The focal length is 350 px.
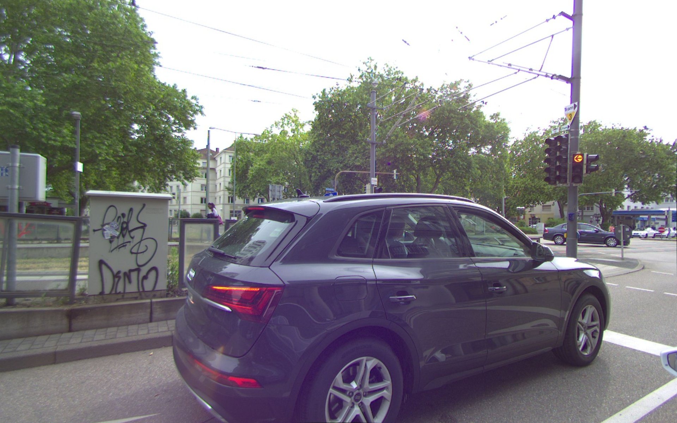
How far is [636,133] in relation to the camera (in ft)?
193

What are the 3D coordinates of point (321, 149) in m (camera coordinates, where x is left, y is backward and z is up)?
(2.53, -45.40, 8.06)

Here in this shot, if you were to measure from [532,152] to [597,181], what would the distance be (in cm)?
1259

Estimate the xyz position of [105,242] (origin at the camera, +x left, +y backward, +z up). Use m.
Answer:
(2.70, -3.99, -0.32)

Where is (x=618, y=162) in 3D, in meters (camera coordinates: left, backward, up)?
(-46.67, -58.38, 8.30)

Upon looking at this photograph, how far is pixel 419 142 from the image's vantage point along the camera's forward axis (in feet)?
117

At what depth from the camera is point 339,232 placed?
2.28 m

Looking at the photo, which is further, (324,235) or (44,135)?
(44,135)

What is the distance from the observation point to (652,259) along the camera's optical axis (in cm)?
1280

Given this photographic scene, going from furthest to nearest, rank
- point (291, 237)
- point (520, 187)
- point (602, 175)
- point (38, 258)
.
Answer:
point (520, 187), point (602, 175), point (38, 258), point (291, 237)

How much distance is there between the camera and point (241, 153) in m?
63.6

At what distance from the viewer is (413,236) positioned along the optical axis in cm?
312

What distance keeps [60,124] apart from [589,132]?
73.7 m

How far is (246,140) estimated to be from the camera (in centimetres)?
6601

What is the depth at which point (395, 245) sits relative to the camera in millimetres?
3613

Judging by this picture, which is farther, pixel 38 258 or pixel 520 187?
pixel 520 187

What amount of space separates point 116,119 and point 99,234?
25.3m

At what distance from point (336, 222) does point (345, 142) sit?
44197 millimetres

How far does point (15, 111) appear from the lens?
1927 centimetres

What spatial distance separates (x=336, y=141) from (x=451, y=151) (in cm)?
1567

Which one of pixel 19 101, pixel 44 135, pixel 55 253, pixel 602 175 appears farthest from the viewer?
pixel 602 175

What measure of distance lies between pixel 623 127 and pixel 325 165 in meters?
49.9

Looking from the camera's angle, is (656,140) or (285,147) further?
(656,140)
